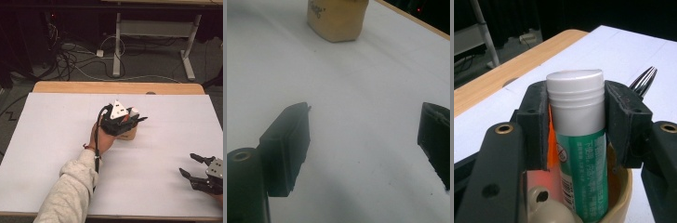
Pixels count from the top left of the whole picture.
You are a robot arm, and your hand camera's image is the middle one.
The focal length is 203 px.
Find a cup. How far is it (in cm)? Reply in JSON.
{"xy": [337, 16], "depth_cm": 25.1}
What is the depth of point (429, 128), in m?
0.090
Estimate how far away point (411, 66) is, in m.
0.278
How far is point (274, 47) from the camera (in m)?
0.237
